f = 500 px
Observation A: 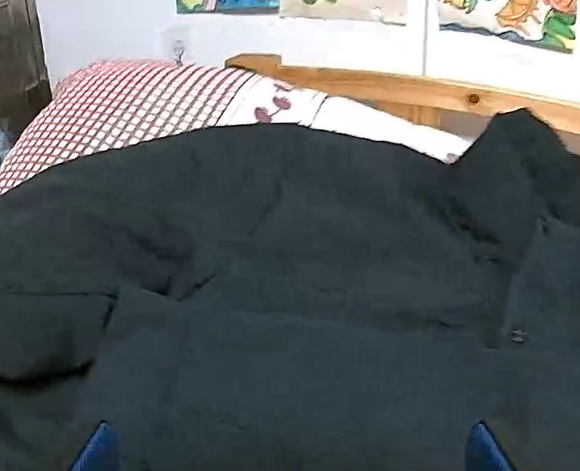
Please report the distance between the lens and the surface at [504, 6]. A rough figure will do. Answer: 79 centimeters
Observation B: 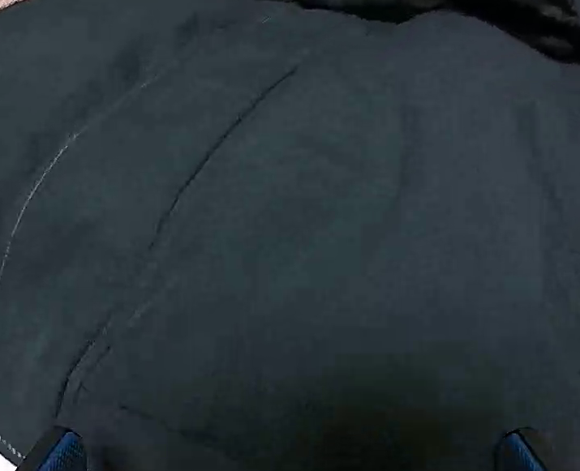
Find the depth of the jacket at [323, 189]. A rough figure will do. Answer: 15 centimeters
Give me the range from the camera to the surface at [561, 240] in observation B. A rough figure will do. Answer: 14 centimeters
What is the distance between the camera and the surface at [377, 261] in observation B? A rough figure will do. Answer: 14 centimeters
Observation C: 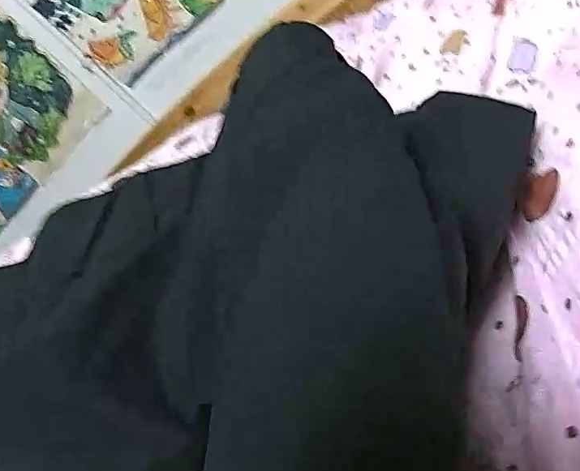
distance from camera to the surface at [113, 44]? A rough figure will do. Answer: 86 centimeters
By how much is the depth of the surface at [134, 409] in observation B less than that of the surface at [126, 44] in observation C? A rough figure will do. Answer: 74 centimeters
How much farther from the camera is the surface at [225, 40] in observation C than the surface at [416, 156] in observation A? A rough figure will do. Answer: 49 centimeters
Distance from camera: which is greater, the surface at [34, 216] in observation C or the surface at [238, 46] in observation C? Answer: the surface at [34, 216] in observation C
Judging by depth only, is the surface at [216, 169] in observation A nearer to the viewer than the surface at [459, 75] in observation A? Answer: yes
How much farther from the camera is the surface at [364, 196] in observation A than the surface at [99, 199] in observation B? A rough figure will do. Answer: 18 centimeters
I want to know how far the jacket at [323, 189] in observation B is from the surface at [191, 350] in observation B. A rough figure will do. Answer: 6 centimeters
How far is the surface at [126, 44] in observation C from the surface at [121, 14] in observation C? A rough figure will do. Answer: 6 centimeters
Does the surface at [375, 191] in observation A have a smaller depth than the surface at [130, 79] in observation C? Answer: yes
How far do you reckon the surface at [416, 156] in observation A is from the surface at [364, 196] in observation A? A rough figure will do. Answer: 7 centimeters
